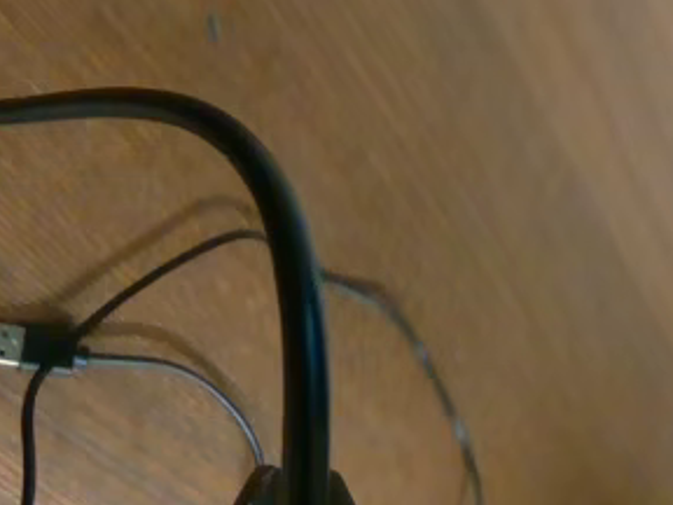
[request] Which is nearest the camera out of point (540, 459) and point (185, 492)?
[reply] Point (185, 492).
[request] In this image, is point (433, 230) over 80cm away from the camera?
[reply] No.
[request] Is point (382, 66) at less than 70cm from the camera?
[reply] Yes.
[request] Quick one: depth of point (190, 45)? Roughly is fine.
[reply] 27cm.
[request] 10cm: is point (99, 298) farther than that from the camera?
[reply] Yes.
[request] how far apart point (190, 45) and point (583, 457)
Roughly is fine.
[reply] 34cm.
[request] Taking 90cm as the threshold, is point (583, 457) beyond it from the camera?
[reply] No.
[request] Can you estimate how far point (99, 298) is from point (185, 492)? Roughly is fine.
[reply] 9cm.
